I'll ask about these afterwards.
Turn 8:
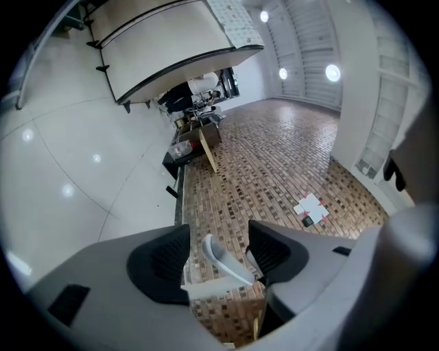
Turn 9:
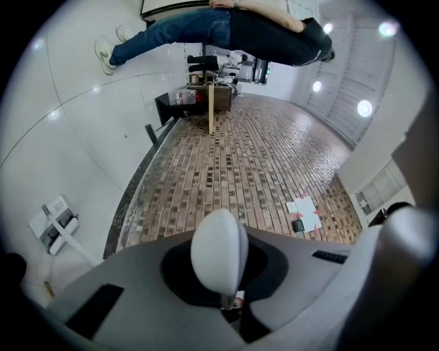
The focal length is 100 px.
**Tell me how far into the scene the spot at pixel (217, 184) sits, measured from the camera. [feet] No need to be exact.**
Approx. 3 ft

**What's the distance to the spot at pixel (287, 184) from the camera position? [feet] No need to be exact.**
Approx. 3 ft

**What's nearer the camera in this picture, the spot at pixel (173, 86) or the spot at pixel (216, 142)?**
The spot at pixel (216, 142)

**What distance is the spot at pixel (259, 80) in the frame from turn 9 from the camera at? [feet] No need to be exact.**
Approx. 12 ft

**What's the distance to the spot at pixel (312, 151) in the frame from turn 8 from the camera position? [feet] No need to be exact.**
Approx. 4 ft

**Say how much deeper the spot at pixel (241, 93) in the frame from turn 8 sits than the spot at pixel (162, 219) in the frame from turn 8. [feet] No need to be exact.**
Approx. 12 ft

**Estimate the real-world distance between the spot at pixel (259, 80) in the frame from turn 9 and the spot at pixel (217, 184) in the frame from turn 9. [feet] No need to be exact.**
Approx. 19 ft

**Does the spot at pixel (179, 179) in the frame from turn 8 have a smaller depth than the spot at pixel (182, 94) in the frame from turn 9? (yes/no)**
No

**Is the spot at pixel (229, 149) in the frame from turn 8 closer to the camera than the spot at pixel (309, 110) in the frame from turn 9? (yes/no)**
Yes

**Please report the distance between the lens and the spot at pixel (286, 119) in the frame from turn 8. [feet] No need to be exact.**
Approx. 8 ft

